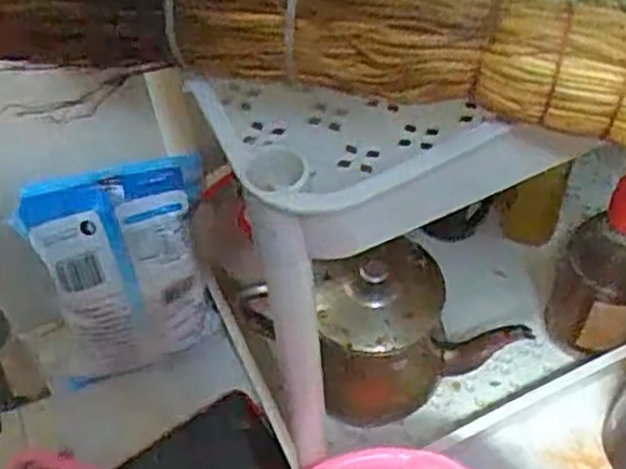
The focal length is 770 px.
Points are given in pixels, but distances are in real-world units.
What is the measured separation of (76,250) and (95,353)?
0.258 feet

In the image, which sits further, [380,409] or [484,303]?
[484,303]

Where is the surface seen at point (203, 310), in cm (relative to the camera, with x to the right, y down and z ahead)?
(-7.3, 5.1, 52.1)

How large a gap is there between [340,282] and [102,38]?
21.7cm

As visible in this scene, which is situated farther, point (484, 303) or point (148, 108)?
point (484, 303)

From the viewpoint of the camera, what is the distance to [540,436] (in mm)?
492

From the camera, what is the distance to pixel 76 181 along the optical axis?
1.451 ft

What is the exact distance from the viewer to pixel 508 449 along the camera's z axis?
493mm

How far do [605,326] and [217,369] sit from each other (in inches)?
10.18

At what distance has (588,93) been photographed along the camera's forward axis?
21.7 cm

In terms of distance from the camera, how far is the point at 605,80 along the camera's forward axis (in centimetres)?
21.5

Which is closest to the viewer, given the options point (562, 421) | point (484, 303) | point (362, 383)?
point (362, 383)

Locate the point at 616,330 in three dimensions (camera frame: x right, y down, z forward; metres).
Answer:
(0.193, 0.061, 0.489)

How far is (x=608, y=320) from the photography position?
480 millimetres

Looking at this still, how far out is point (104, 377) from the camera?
52.2 cm

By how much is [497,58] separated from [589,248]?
0.937ft

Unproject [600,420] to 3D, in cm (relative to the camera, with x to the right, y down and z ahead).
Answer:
(18.1, 11.8, 48.5)

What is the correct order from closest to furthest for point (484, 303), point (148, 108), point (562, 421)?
point (148, 108) < point (562, 421) < point (484, 303)

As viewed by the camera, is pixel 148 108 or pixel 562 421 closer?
pixel 148 108

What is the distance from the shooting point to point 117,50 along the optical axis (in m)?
0.271

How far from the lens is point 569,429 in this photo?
488 millimetres

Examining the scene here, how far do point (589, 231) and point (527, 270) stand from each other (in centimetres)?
11.4
